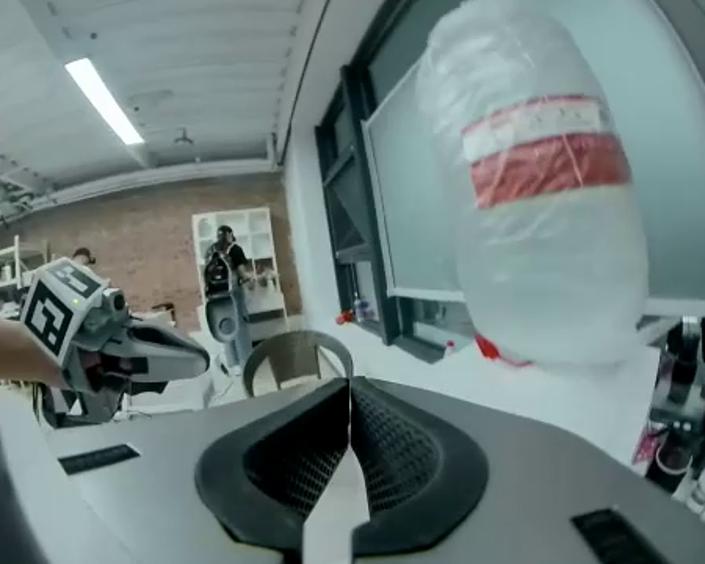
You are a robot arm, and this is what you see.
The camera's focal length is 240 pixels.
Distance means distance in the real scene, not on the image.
Between the spot at pixel [560, 210] and the spot at pixel [307, 246], the distance is 2.40 m.
The spot at pixel [383, 85] is at a depth of 1.36 m.
The direct distance between the spot at pixel [268, 304] and the spot at pixel [383, 85] works out to 2.71 m.
The spot at pixel [257, 65] and the spot at pixel [356, 195] are 1.53 m apart.
The camera is separated from the spot at pixel [560, 210] by 0.17 m.
The picture puts the spot at pixel [307, 246] at a depth of 2.45 m.
In the depth comparison of the spot at pixel [268, 304] and the spot at pixel [356, 195], the closer one is the spot at pixel [356, 195].
